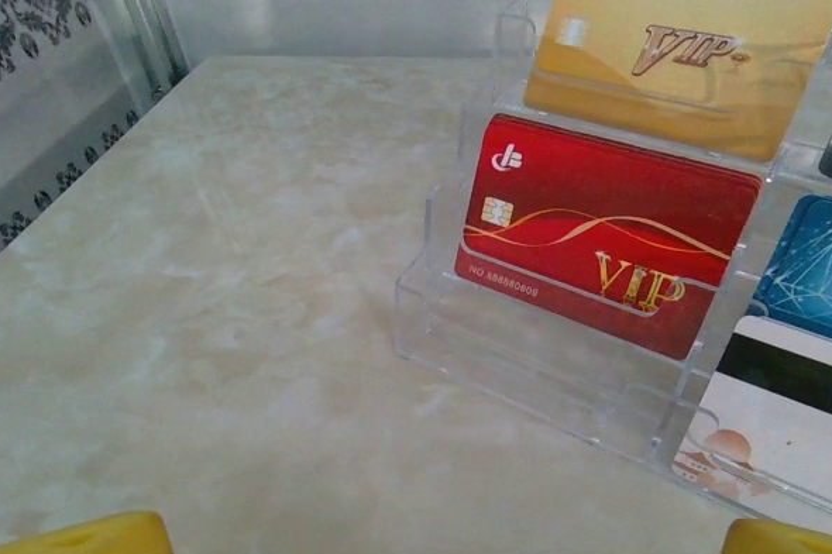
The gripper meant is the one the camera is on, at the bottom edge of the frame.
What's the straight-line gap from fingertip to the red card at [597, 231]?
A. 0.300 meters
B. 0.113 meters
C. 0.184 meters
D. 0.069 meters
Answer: B
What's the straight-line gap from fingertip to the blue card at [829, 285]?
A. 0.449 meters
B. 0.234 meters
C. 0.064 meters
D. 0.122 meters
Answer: D
